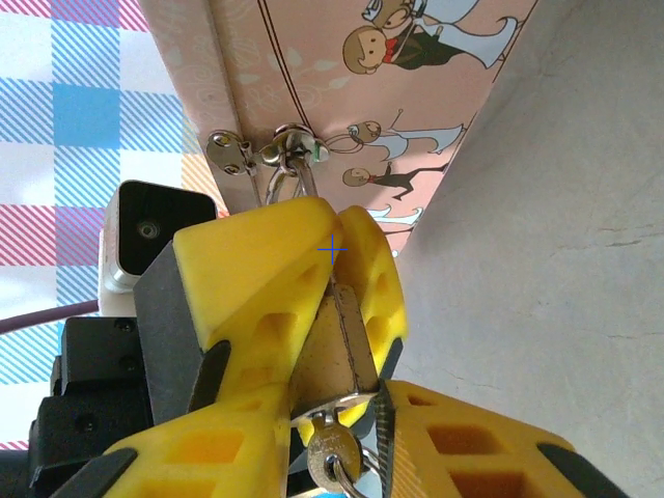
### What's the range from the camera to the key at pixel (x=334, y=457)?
Somewhere near 8.5 cm.

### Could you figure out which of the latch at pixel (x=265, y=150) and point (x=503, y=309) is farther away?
Point (x=503, y=309), by depth.

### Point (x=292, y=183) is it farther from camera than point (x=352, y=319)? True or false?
True.

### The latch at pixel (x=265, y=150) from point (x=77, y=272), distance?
The distance is about 59.6 cm.

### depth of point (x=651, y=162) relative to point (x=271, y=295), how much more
Around 2.7 cm deeper.

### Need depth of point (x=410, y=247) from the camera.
Depth: 24.6 cm.

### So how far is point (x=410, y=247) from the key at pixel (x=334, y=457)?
Best guess: 17.4 cm.

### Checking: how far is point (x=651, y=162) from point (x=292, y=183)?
approx 10.5 cm

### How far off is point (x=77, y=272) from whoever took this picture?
I'd say 60.3 cm.

